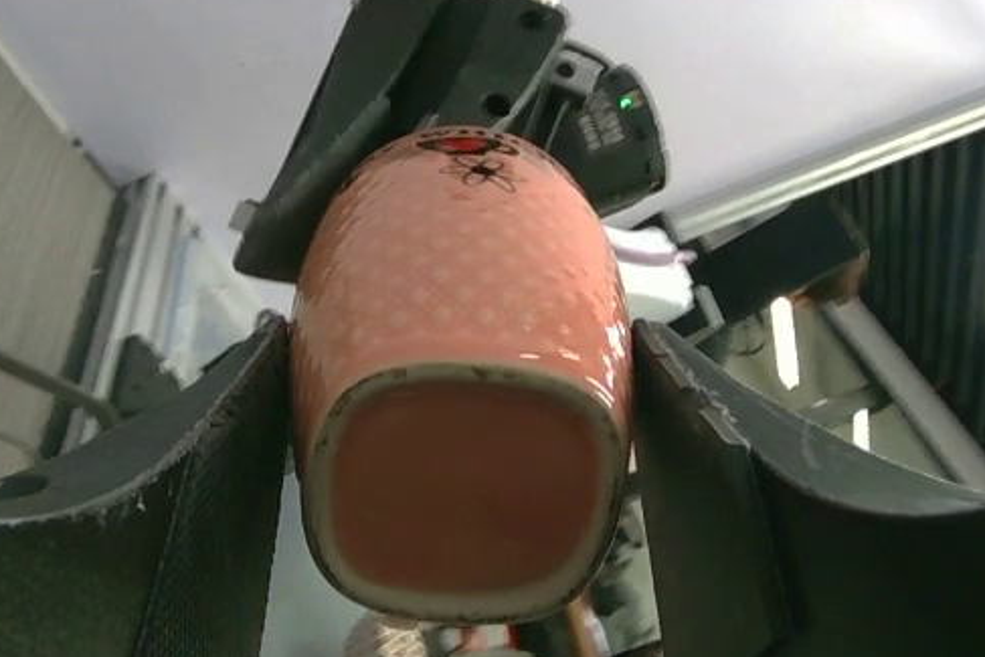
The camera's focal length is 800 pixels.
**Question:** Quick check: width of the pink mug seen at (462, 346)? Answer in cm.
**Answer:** 5.2

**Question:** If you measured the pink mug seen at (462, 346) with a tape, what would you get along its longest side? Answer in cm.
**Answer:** 8.9

